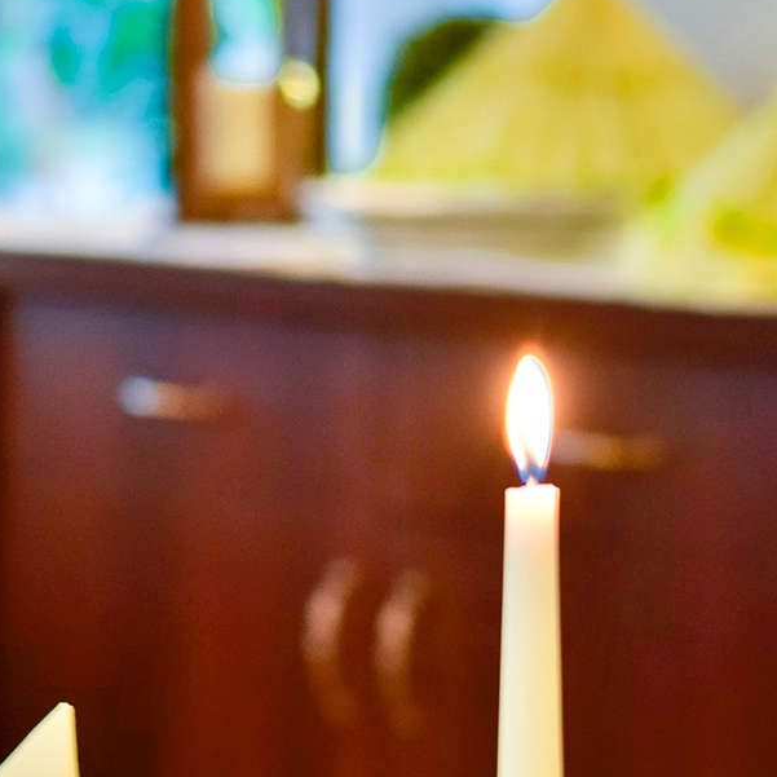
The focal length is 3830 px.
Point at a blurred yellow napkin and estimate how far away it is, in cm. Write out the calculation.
Location: (564, 105)
Endpoints: (382, 138), (710, 79)
Apparent span = √((710 - 382)² + (138 - 79)²) = 333 px
Physical span ≈ 22.1 cm
Depth = focal length × physical span / apparent span = 3830 × 22.1 / 333 = 254.2 cm
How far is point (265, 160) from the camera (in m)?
2.83
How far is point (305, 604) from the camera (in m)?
2.53
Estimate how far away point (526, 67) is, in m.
2.56
